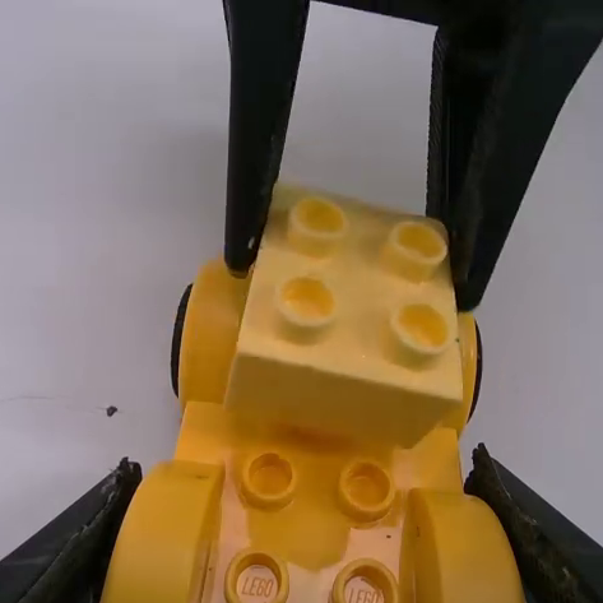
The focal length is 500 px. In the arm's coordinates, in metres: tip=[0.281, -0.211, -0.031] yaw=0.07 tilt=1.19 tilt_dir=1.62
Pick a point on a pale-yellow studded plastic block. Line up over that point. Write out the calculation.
Pale-yellow studded plastic block: at (348, 351)
Going straight down, the gripper lands at: (292, 491)
Offset right in the picture ≈ 0.007 m
Offset up in the picture ≈ 0.008 m
Picture right, in the arm's axes = (cos(yaw), sin(yaw)) = (cos(0.07), sin(0.07)) = (0.998, 0.070)
Picture up, in the arm's axes = (-sin(yaw), cos(yaw)) = (-0.070, 0.998)
Move = offset right × picture right + offset up × picture up = 0.007 × (0.998, 0.070) + 0.008 × (-0.070, 0.998) = (0.006, 0.008) m
New position = tip + move = (0.281, -0.211) + (0.006, 0.008) = (0.287, -0.203) m
Distance to move = √(0.006² + 0.008²) = 0.010 m
Lined up before moving (within 0.02 m)? 0.010 < 0.02, so yes
